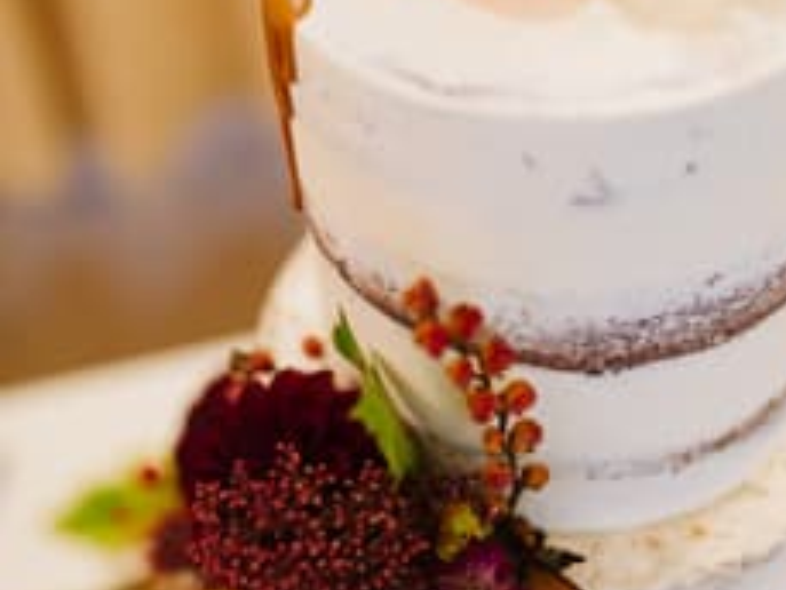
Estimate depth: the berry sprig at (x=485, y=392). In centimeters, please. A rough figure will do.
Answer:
About 60 centimeters.
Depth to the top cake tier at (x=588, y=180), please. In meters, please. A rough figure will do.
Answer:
Its depth is about 0.58 meters.
